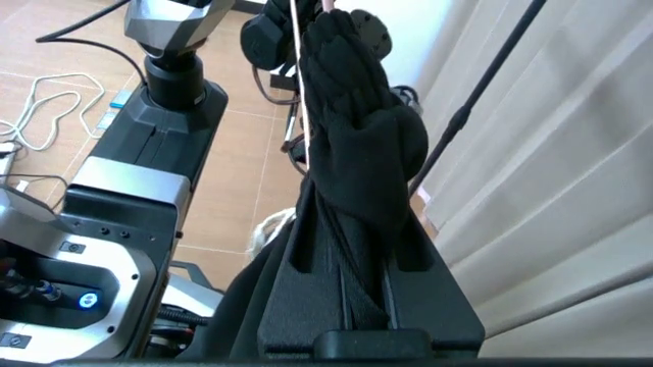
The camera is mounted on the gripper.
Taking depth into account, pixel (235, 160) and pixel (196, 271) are 24.3 in apart.
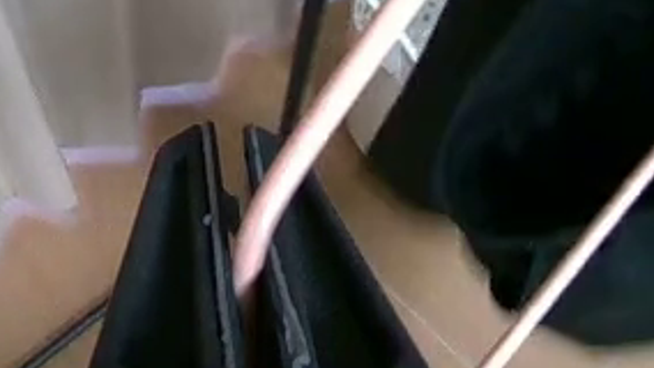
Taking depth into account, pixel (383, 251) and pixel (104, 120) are 20.2 in apart.
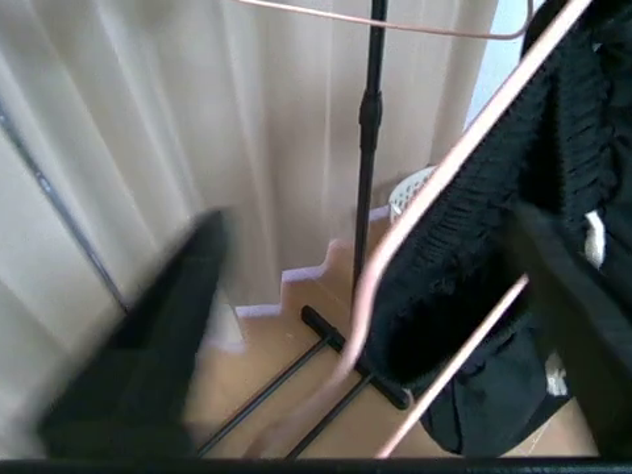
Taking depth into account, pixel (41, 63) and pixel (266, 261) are 27.7 in apart.
